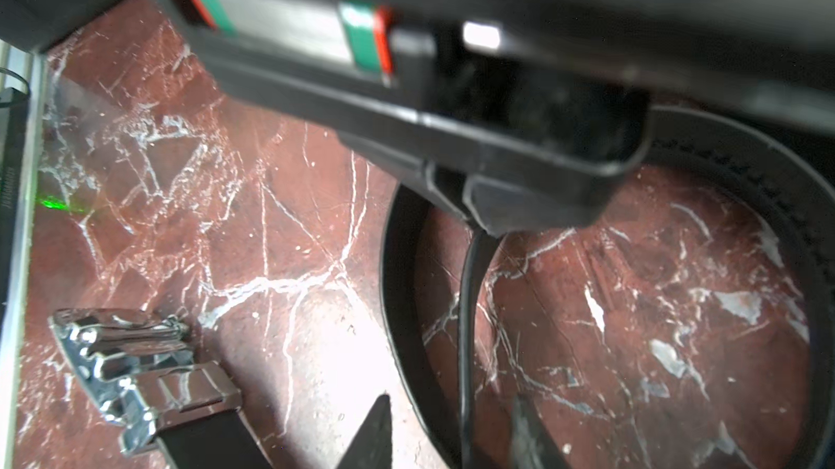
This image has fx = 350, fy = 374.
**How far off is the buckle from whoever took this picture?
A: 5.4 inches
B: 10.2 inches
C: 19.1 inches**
A

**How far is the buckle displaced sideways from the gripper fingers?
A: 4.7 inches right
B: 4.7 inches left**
B

